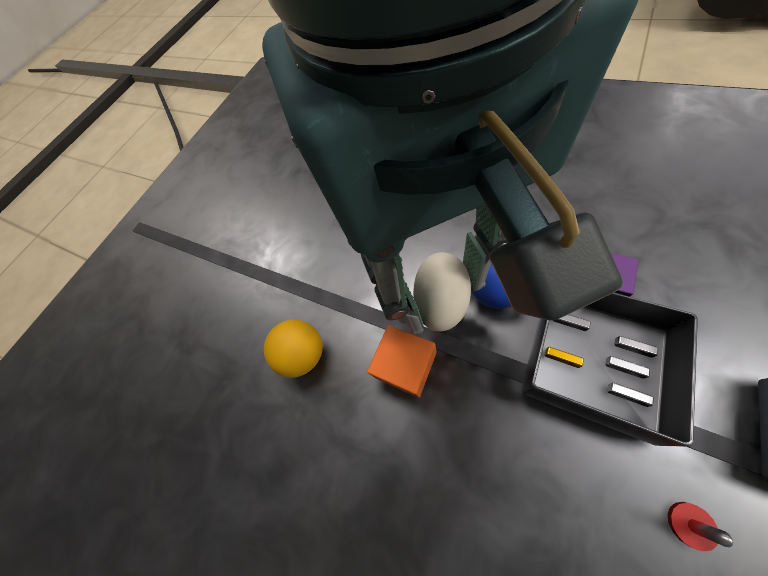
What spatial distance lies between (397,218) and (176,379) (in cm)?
41.6

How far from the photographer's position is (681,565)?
23.8 cm

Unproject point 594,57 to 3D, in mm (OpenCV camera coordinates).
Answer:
(66, -72, 93)

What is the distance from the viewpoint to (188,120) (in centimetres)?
209.5

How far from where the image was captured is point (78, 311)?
47.5cm

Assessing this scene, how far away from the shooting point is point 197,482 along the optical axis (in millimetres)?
334

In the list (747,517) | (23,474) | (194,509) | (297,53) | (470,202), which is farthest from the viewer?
(23,474)

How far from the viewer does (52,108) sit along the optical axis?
258.3 cm

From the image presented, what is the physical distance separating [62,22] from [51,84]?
1168 millimetres

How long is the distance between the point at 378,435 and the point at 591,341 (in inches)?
9.73

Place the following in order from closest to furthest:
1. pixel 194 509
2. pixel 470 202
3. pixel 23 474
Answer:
1. pixel 470 202
2. pixel 194 509
3. pixel 23 474

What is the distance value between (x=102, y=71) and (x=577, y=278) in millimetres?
3992

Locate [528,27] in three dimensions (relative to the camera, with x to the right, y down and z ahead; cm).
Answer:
(3.3, -6.0, 6.9)

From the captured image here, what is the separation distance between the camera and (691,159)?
384 millimetres

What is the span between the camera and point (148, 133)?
6.964 ft

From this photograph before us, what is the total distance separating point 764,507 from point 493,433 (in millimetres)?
212

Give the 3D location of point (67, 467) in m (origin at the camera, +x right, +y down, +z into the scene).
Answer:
(-0.395, 0.224, 0.370)

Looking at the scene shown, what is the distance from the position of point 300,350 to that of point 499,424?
220 mm

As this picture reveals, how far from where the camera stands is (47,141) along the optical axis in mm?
2354

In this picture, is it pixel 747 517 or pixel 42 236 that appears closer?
pixel 747 517

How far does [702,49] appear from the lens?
147.9cm

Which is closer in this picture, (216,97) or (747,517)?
(747,517)

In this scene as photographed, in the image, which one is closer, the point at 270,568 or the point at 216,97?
the point at 270,568
